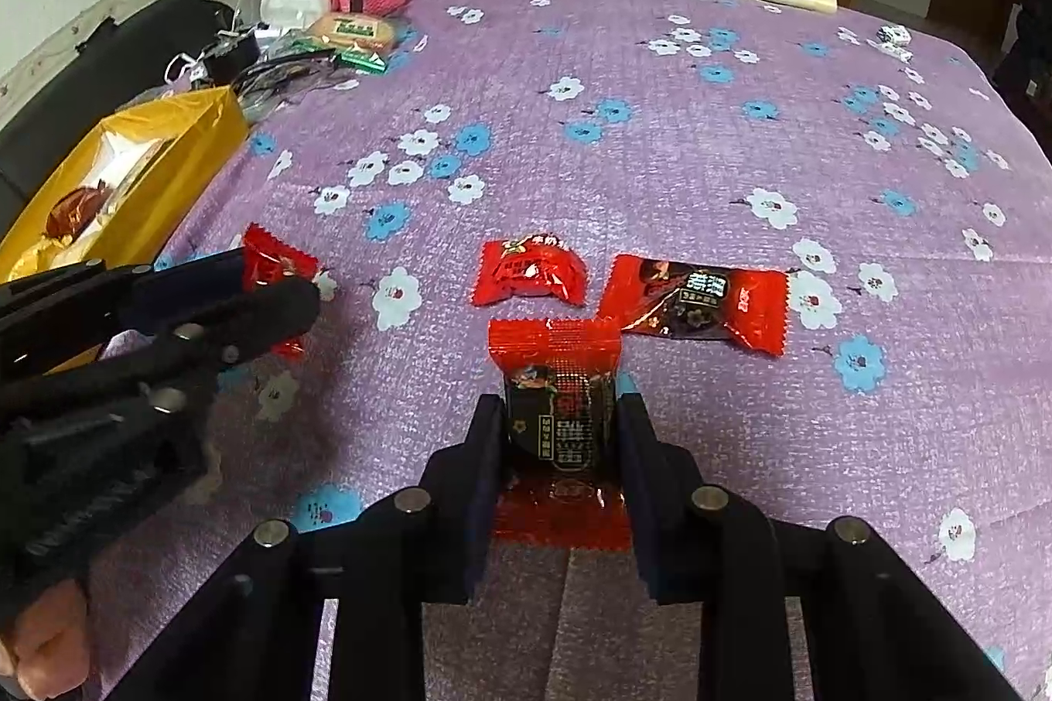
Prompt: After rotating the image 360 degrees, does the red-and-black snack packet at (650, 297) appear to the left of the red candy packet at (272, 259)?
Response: No

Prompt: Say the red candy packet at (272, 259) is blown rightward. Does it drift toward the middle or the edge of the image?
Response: The middle

